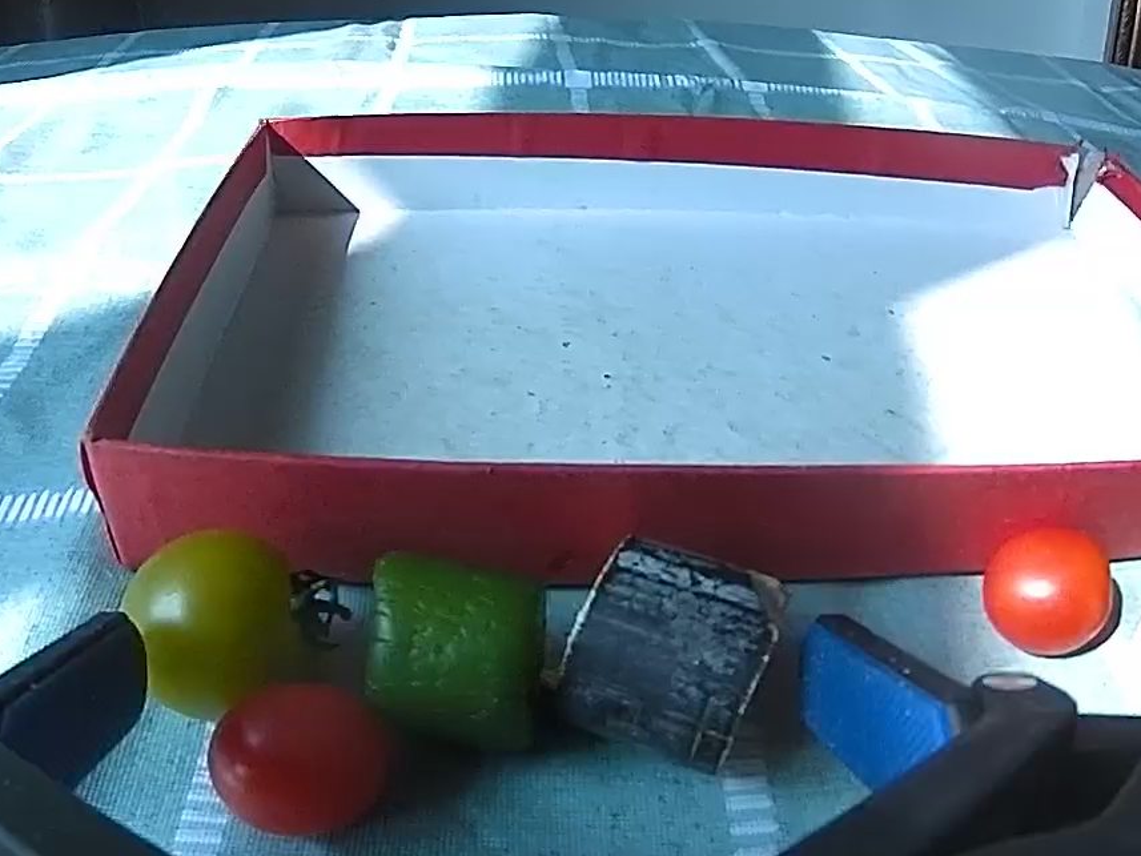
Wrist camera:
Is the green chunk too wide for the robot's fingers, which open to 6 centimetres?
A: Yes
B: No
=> B
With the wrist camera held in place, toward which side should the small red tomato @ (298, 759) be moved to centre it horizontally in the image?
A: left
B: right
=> B
